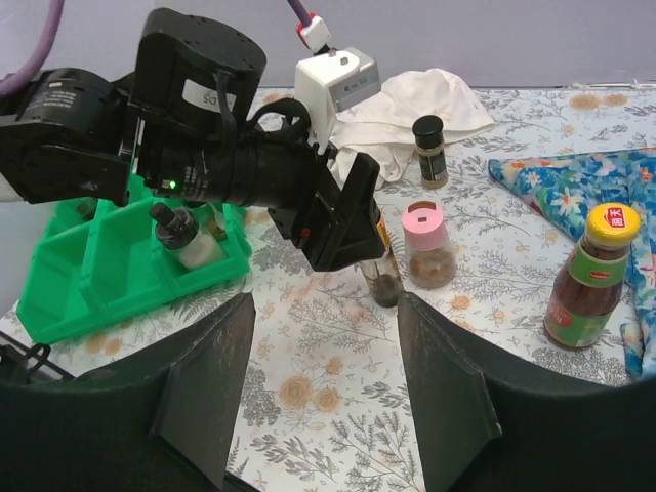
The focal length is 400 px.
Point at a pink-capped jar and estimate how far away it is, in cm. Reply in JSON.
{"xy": [428, 248], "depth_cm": 45.3}
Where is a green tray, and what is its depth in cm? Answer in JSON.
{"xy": [104, 271], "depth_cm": 63.0}
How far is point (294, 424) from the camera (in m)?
0.461
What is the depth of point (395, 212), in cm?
60.0
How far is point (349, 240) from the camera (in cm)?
34.3
